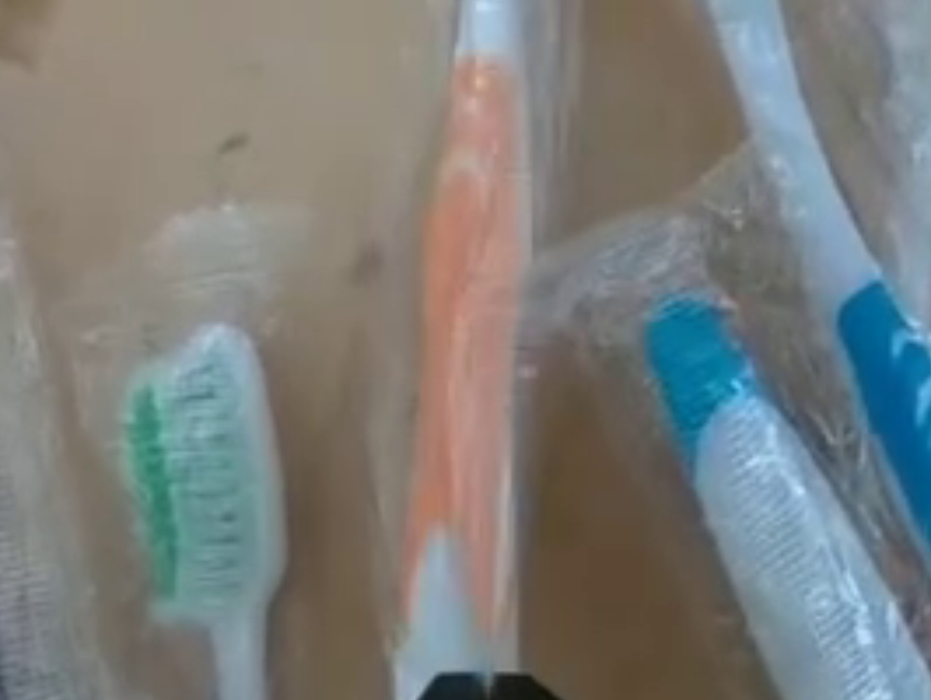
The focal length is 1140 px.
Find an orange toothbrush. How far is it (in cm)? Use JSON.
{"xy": [467, 369], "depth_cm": 12.6}
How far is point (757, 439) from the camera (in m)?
0.118
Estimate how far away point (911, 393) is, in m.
0.119
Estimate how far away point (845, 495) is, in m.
0.122
